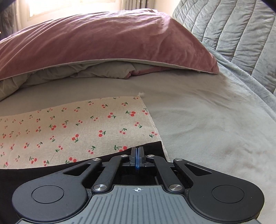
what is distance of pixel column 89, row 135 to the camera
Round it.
about 19 centimetres

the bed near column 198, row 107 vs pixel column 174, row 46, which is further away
pixel column 174, row 46

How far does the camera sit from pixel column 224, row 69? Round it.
about 45 centimetres

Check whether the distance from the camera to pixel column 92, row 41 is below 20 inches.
yes

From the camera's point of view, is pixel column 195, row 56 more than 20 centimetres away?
yes

